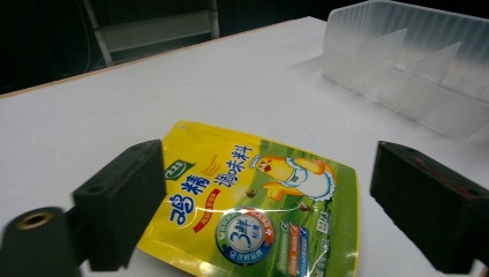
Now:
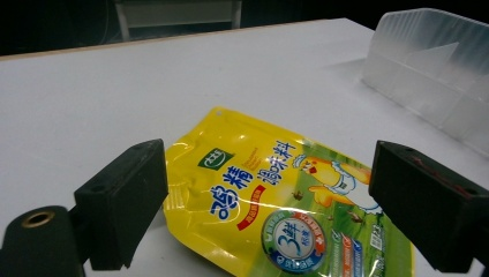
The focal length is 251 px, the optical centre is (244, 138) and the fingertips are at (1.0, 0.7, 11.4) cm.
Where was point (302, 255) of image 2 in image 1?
[253, 247]
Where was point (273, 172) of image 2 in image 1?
[231, 175]
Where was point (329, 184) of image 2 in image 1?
[281, 179]
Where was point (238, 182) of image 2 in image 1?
[195, 189]
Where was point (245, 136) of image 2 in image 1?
[205, 145]
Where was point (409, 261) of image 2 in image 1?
[355, 240]
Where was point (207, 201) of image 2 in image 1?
[166, 210]
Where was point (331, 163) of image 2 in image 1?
[285, 159]
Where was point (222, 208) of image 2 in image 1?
[180, 214]
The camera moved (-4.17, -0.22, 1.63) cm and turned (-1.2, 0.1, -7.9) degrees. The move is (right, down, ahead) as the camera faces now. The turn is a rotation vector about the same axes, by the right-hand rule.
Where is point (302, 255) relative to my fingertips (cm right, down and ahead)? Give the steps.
Same point in image 1: (253, 247)
Lens distortion: small
With the camera's turn undone = (253, 247) rotated by (1.2, -0.1, 7.9) degrees = (238, 241)
Parallax in x = 238 − 302 = -64 px
Pixels from centre = 238 − 244 = -6 px
Depth = (focal length × move right − pixels from centre × move ahead) / parallax = (251 × (-4.17) − (-6) × 1.63) / (-64) = (-1046.67 − (-9.78)) / (-64) = -1036.89 / (-64) = 16.2 cm
Right of the camera = (x − centre x) × depth / focal length = (302 − 244) × 16.2 / 251 = 3.7 cm
Down from the camera = (y − centre y) × depth / focal length = (255 − 138) × 16.2 / 251 = 7.6 cm
From the fingertips = (right, down, depth) − fingertips = (3.7, 7.6, 16.2) − (1.0, 0.7, 11.4) = (2.7, 6.9, 4.8) cm
Is that point where the fingertips would close? no
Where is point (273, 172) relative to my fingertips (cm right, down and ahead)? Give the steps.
Same point in image 1: (231, 175)
Lens distortion: small
With the camera's turn undone = (231, 175) rotated by (1.2, -0.1, 7.9) degrees = (226, 168)
Parallax in x = 226 − 273 = -47 px
Pixels from centre = 226 − 244 = -18 px
Depth = (focal length × move right − pixels from centre × move ahead) / parallax = (251 × (-4.17) − (-18) × 1.63) / (-47) = (-1046.67 − (-29.34)) / (-47) = -1017.33 / (-47) = 21.6 cm
Right of the camera = (x − centre x) × depth / focal length = (273 − 244) × 21.6 / 251 = 2.5 cm
Down from the camera = (y − centre y) × depth / focal length = (172 − 138) × 21.6 / 251 = 2.9 cm
From the fingertips = (right, down, depth) − fingertips = (2.5, 2.9, 21.6) − (1.0, 0.7, 11.4) = (1.5, 2.2, 10.2) cm
Is that point where the fingertips would close? no
